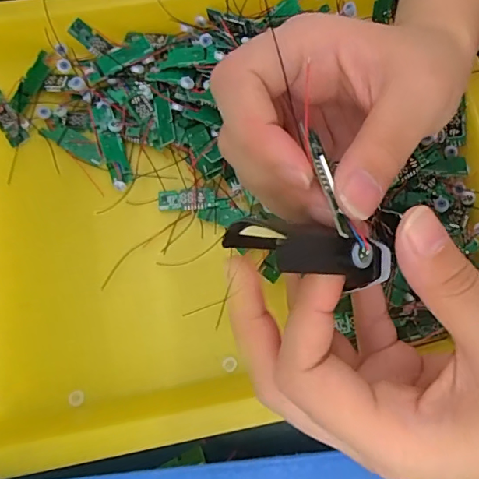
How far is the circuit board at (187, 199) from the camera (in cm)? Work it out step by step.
Endpoints: (158, 204), (216, 196)
Actual size ≈ 3.6 cm
Size in pixels = sqrt((216 - 158)^2 + (204 - 196)^2) = 59 px
Focal length ≈ 470 px
Distance from the camera = focal length * actual size / size in pixels = 470 * 3.6 / 59 = 28.7 cm
